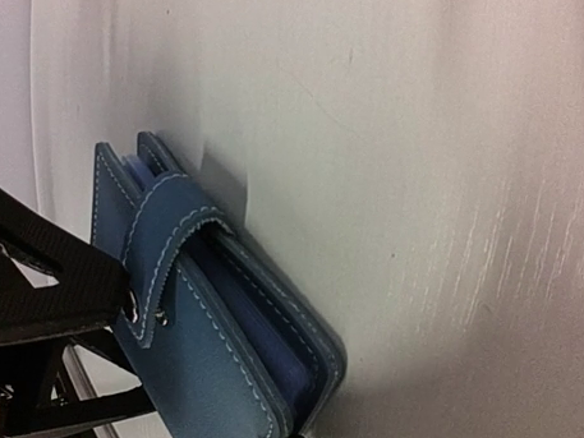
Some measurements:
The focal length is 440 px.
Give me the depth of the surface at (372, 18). The surface at (372, 18) sits about 2.6 in away.
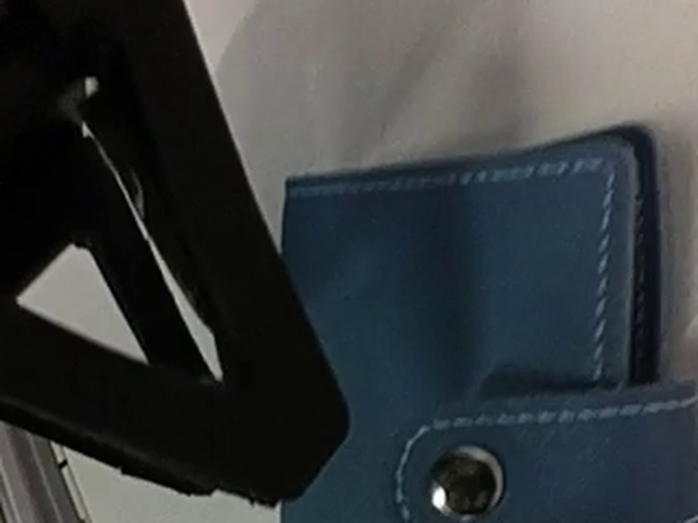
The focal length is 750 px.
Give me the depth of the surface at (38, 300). The surface at (38, 300) sits about 11.4 in away.
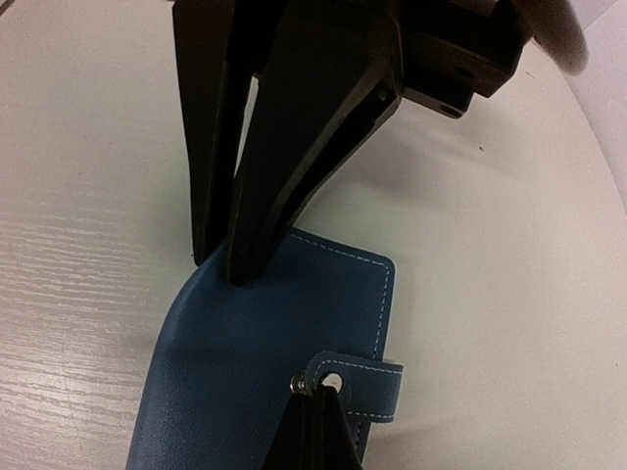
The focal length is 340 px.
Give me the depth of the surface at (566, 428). The surface at (566, 428) sits about 6.1 in away.
